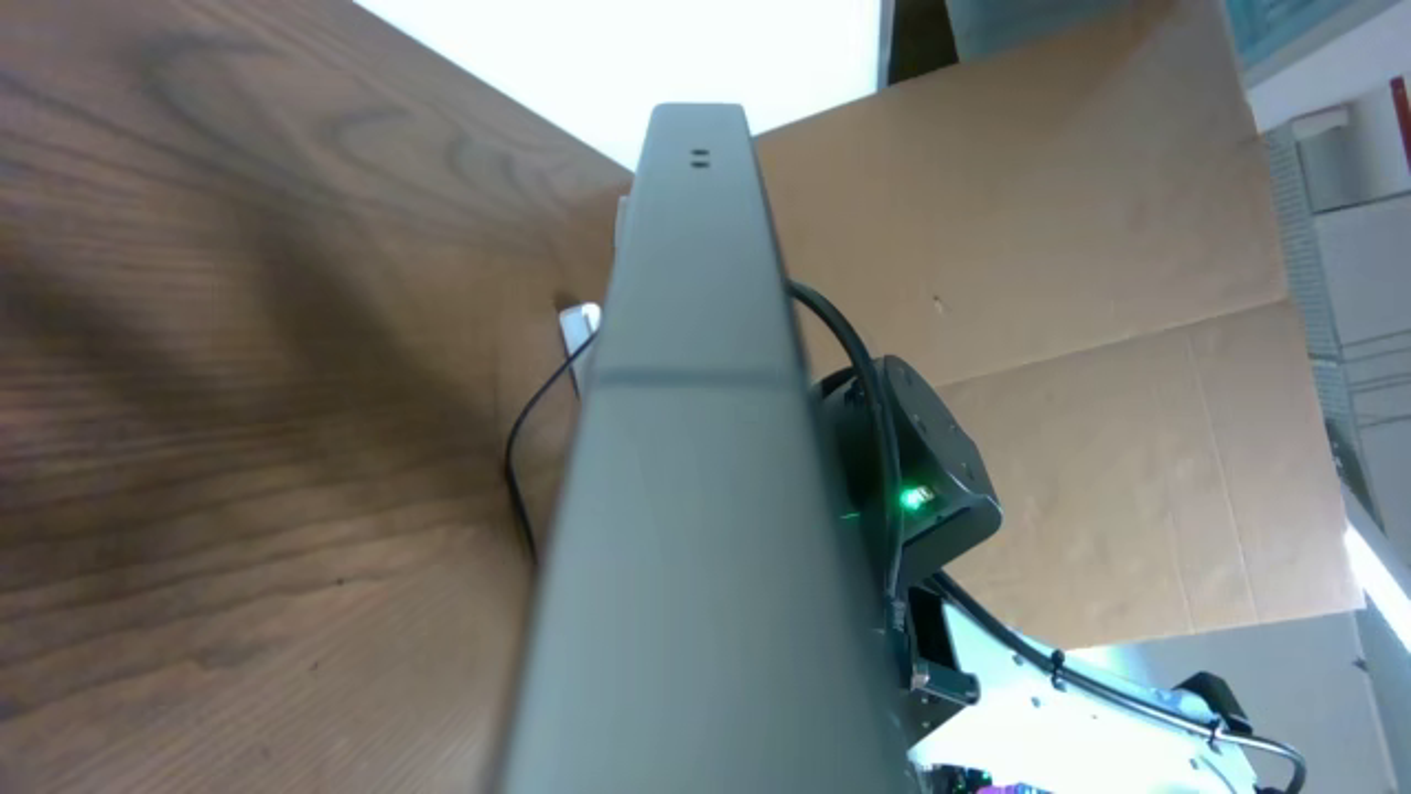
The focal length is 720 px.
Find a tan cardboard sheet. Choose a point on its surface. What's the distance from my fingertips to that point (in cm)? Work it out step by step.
Where the fingertips would meet: pixel (704, 652), depth ≈ 9.5 cm
Tan cardboard sheet: pixel (1149, 437), depth ≈ 95.0 cm
Ahead = object depth - fingertip depth = 95.0 - 9.5 = 85.5 cm
Right of the fingertips ≈ 58.5 cm
Down from the fingertips ≈ 1.9 cm
Distance = sqrt(ahead^2 + right^2 + down^2) = sqrt(85.5^2 + 58.5^2 + 1.9^2) = 103.6 cm
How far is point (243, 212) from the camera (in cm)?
33.5
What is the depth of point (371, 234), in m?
0.427
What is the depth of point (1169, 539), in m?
0.958
